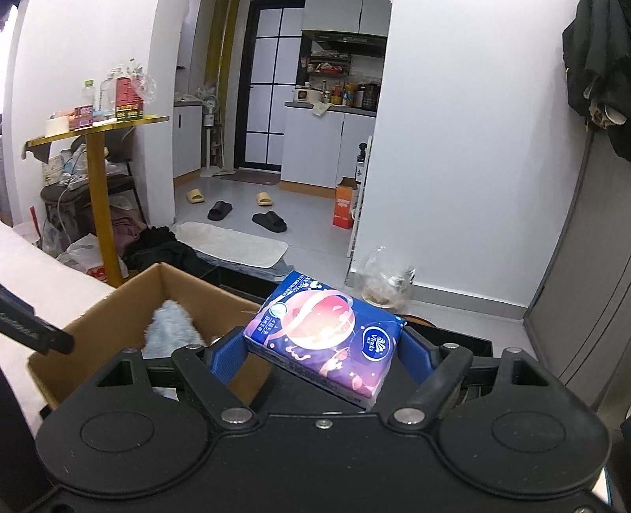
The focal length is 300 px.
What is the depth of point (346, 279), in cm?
128.3
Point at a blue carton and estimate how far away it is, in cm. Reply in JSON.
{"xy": [336, 341], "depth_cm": 11.9}
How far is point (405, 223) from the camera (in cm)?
110.1
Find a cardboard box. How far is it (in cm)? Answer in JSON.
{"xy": [347, 189], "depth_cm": 171.2}
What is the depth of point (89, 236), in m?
0.913
